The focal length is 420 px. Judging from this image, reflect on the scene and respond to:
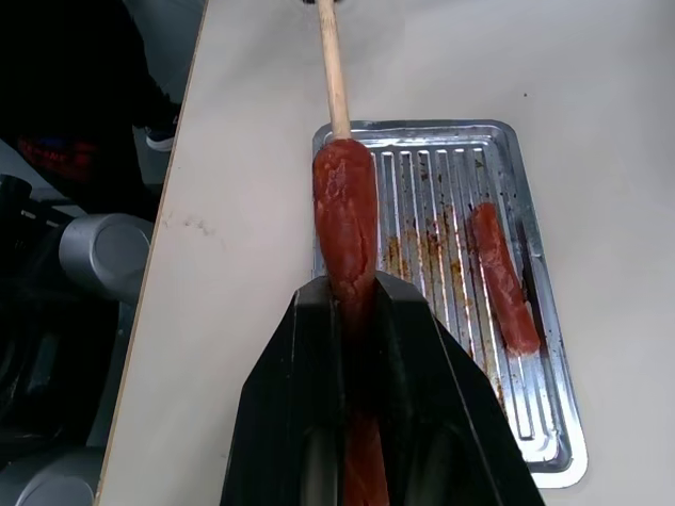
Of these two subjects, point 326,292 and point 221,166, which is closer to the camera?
point 326,292

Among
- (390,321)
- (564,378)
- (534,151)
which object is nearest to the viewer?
(390,321)

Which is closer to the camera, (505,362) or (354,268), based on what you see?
(354,268)

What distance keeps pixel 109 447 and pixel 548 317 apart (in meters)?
0.274

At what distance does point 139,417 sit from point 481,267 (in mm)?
230

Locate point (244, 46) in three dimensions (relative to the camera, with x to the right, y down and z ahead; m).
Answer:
(-0.079, -0.176, 0.354)

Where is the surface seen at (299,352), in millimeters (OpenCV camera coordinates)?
(-6, 15, 66)

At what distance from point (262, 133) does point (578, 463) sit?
0.291 meters

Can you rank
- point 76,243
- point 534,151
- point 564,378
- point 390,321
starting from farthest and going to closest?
1. point 76,243
2. point 534,151
3. point 564,378
4. point 390,321

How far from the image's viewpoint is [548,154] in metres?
0.291

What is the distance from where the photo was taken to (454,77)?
0.322 metres

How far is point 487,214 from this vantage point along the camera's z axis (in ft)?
0.866

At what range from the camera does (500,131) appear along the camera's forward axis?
0.962ft

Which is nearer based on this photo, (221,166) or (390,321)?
(390,321)

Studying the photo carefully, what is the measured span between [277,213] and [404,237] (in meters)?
0.089

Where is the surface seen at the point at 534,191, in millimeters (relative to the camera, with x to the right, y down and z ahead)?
(132, -41, 283)

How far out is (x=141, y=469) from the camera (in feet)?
0.805

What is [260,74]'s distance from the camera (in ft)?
1.120

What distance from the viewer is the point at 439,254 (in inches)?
10.68

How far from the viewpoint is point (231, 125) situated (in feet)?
1.070

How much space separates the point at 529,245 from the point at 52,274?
43.5 cm

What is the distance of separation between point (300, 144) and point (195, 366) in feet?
0.565

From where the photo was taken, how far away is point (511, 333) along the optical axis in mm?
245
